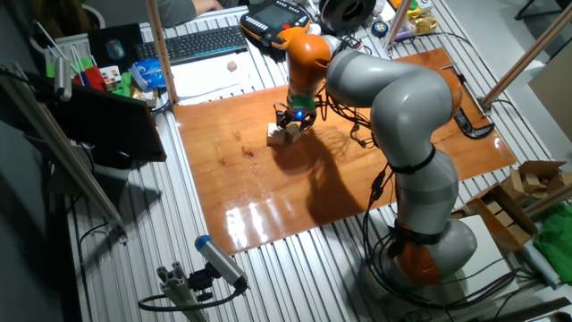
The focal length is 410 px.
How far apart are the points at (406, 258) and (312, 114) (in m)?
0.619
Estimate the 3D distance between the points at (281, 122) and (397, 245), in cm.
63.0
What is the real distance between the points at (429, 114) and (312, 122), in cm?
64.1
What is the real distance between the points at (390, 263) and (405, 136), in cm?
35.7
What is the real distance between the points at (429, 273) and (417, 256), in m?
0.051
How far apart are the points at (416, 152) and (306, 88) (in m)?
0.460
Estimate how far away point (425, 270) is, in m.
0.944
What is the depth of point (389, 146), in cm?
85.2
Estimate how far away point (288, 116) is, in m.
1.387
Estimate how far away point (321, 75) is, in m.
1.146
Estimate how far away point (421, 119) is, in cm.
81.4
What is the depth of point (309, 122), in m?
1.438
